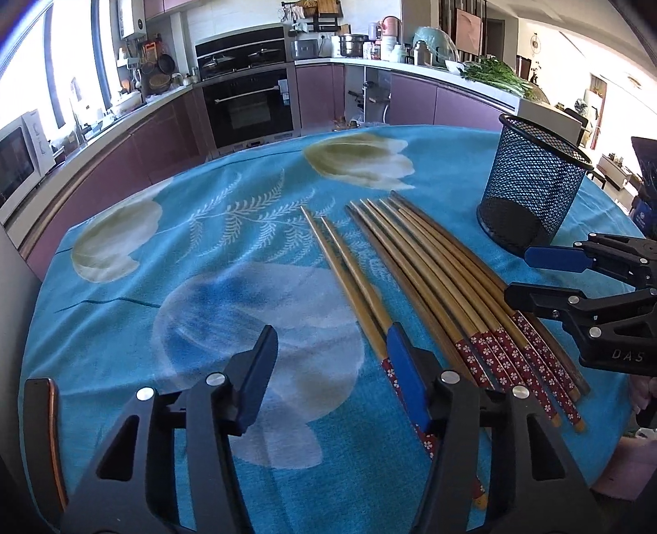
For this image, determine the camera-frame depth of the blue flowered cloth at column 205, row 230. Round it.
Approximately 8 inches
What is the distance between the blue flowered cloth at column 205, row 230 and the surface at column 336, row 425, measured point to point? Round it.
Approximately 7 inches
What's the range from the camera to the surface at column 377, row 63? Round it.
Approximately 44 inches
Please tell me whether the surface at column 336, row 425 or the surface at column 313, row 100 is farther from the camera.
The surface at column 313, row 100
